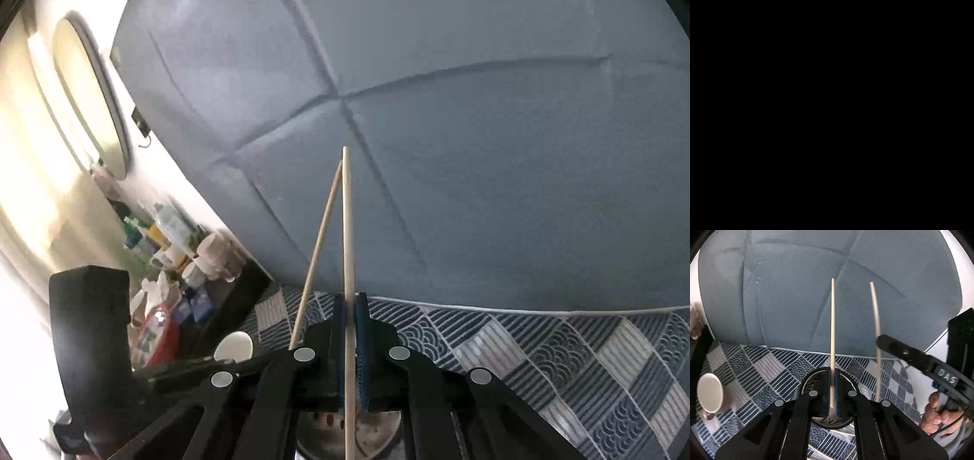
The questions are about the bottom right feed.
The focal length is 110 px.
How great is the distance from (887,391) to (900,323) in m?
0.301

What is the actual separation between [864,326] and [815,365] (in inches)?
8.06

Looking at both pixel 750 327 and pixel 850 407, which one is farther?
pixel 750 327

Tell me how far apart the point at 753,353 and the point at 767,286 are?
22.2 centimetres

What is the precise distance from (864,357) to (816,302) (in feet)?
1.136

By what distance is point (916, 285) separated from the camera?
0.205 metres

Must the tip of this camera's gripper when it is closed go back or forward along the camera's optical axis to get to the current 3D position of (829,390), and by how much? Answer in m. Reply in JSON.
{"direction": "back", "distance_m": 0.045}

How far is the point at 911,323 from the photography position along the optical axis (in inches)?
12.96

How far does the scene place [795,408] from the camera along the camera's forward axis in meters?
0.062

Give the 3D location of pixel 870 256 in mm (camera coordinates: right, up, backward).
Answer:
(75, 176, -152)

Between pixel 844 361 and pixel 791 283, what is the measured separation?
335mm

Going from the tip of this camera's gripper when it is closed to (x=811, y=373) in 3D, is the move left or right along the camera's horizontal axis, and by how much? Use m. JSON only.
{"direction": "left", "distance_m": 0.032}

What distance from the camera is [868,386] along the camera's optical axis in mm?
394

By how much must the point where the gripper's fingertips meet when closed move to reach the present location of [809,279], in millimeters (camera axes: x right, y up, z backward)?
(-43, 165, -51)

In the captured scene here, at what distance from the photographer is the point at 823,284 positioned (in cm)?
19.7

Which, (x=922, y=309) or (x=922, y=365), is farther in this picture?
(x=922, y=309)

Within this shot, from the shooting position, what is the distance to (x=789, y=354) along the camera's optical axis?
1.136ft

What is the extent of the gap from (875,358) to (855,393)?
0.474m

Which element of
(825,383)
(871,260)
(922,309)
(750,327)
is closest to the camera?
(825,383)

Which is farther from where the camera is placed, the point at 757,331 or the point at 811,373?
the point at 757,331

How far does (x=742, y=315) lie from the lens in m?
0.206

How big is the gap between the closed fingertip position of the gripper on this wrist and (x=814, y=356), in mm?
259

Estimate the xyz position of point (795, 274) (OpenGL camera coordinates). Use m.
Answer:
(-0.069, 0.135, -0.169)

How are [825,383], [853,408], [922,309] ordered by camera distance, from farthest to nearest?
[922,309] > [825,383] > [853,408]

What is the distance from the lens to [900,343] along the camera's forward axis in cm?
10.9

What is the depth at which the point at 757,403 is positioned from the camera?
0.688ft

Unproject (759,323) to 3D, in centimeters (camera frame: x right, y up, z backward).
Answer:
(-19.3, 5.9, -24.1)
